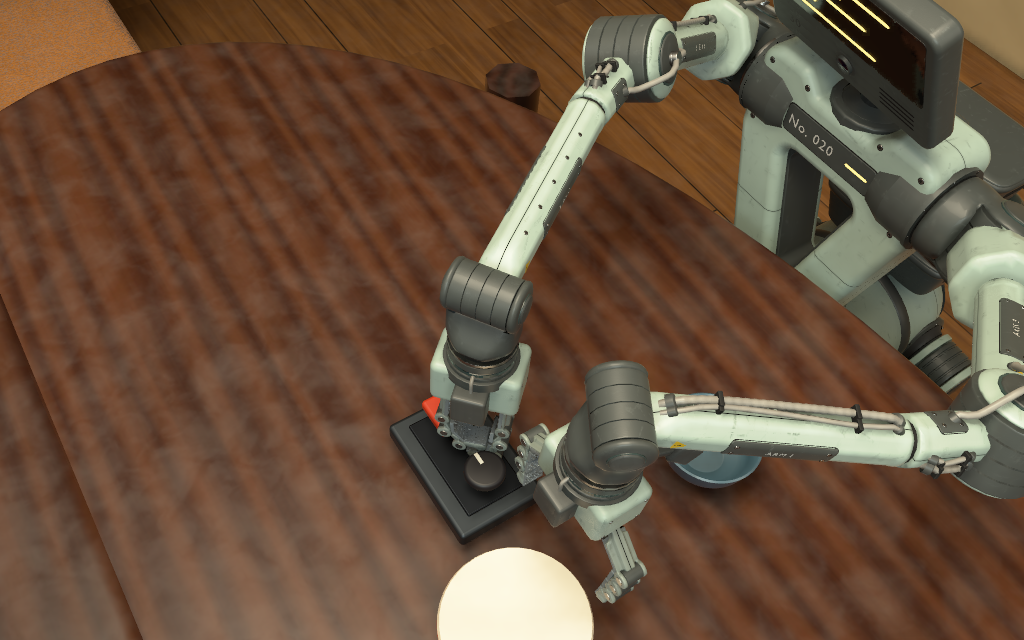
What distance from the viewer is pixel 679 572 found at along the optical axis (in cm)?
92.8

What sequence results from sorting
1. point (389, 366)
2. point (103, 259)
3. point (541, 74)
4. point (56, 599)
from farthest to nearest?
point (541, 74)
point (103, 259)
point (389, 366)
point (56, 599)

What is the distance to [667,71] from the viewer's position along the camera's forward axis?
0.92 metres

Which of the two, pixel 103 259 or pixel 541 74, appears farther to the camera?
pixel 541 74

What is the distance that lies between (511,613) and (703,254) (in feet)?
1.81

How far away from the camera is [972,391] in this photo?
73.4 centimetres

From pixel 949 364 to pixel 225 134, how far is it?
3.818ft

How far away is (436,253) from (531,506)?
36.2cm

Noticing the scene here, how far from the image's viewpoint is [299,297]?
43.47 inches

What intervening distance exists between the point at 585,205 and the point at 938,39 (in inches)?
20.18

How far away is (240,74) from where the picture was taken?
134.5cm

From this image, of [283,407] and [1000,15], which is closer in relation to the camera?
[283,407]

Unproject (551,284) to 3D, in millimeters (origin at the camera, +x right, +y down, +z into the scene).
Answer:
(49, -44, 1145)

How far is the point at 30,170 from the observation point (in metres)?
1.20

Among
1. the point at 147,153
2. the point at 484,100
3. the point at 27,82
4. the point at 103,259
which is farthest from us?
the point at 27,82

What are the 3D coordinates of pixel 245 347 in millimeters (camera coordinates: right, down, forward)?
(-304, 31, 1055)

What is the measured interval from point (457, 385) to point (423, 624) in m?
0.24

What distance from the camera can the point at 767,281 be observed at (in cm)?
117.6

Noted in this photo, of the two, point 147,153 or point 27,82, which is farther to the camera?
point 27,82

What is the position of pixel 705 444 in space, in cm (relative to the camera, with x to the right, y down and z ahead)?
(13.6, 8.8, 65.2)

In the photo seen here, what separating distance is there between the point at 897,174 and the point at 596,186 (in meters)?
0.39

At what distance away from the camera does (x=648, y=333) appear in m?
1.11

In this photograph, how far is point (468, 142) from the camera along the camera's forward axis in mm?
1291
